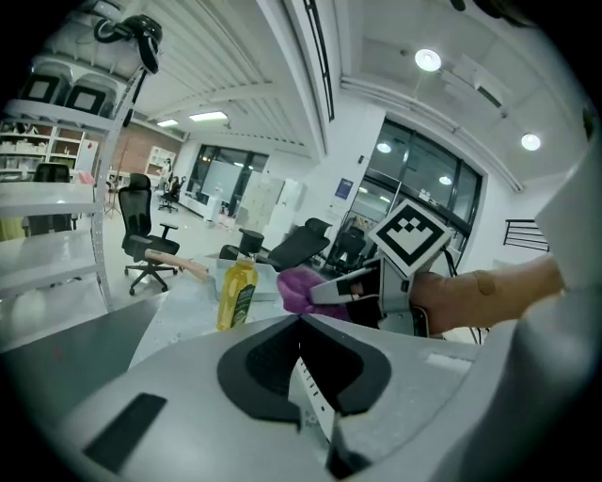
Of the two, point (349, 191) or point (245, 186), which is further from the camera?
point (245, 186)

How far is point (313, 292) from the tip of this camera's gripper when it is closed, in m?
0.094

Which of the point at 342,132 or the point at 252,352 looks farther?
the point at 342,132

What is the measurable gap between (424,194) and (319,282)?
426.7cm

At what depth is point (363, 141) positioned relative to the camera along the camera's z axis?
2878 millimetres

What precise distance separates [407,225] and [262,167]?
447.2 cm

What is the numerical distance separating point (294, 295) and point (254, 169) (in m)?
4.536

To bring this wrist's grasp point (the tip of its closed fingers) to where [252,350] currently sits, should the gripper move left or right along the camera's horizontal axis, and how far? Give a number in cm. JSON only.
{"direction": "left", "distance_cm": 3.2}

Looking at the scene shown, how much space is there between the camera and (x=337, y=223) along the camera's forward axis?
3.189 meters

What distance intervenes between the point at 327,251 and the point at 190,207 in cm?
460.0

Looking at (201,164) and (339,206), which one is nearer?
(339,206)

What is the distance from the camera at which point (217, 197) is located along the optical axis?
3849 mm

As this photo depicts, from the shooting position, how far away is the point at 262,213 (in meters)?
3.149

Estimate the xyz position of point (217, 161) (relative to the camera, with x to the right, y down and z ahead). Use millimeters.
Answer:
(-2786, -2805, 4080)

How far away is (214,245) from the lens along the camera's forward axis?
2.710m

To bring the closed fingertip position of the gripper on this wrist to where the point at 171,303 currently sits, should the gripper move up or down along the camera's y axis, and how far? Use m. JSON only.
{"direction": "down", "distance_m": 0.074}

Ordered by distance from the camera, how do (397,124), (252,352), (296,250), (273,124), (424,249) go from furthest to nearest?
(397,124), (273,124), (296,250), (424,249), (252,352)

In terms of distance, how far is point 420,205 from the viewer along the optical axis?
2892 millimetres

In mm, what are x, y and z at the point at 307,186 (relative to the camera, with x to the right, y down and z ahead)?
(179, -1355, 3261)

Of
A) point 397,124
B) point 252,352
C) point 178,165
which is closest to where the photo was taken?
point 252,352

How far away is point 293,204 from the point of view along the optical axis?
3053 mm

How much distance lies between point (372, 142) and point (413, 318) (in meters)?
4.086

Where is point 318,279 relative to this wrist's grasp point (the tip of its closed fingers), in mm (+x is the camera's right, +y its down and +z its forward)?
(22, 4, 116)

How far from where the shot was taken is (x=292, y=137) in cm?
293.3

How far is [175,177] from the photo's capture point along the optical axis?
10.622ft

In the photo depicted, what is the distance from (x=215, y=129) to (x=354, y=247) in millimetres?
5133

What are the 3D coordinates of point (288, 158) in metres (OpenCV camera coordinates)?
(-0.286, -2.156, 3.296)
